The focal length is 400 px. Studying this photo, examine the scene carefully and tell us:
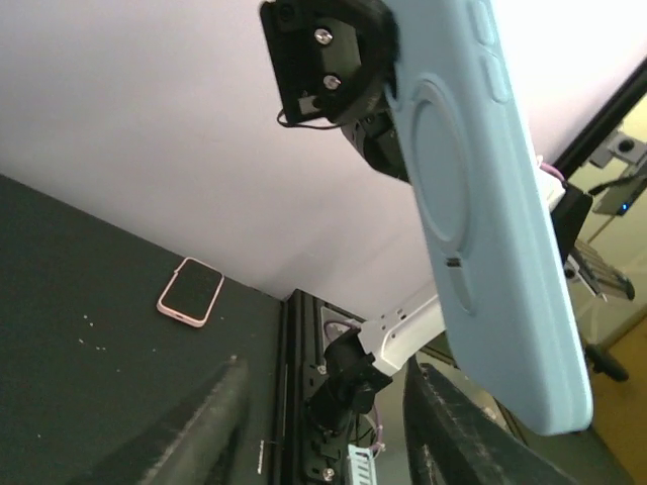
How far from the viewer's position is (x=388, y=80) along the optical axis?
0.16 m

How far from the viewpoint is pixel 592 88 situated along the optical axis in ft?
2.24

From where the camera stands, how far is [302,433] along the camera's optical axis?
53.2 centimetres

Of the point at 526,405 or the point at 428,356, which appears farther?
the point at 428,356

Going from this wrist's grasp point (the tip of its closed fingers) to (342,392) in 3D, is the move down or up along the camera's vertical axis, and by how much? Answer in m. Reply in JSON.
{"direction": "down", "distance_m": 0.157}

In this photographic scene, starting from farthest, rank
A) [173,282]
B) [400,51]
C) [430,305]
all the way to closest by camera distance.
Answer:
[173,282] → [430,305] → [400,51]

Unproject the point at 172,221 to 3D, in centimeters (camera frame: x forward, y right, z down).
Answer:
(75.7, -29.1, -4.4)

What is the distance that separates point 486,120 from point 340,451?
550 mm

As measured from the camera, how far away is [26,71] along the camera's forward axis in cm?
62.1

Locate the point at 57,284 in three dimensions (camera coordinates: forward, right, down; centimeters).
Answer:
(51.8, -35.2, 5.2)

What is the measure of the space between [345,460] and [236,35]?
649mm

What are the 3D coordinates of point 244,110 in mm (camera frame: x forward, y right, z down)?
(670, -137, -227)

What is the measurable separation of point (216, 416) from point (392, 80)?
0.14 metres

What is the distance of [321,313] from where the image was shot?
81.3 cm

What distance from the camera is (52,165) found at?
0.69 metres

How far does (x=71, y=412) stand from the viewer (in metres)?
0.40

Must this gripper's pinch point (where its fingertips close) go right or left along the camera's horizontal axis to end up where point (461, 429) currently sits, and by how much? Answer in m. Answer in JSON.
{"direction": "right", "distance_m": 0.021}

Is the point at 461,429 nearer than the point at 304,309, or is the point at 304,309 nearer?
the point at 461,429

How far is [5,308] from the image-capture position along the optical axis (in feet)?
1.48

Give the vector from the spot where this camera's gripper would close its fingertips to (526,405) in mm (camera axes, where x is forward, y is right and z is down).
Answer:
(2, 49, 7)

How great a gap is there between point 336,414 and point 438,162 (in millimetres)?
491

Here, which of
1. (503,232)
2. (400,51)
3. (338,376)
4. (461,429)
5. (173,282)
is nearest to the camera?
(461,429)

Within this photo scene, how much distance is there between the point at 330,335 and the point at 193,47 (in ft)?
1.81

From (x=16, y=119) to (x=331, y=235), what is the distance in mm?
575

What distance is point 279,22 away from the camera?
19.8 cm

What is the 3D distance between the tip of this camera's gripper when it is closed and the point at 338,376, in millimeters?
444

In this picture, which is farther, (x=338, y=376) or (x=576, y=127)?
(x=576, y=127)
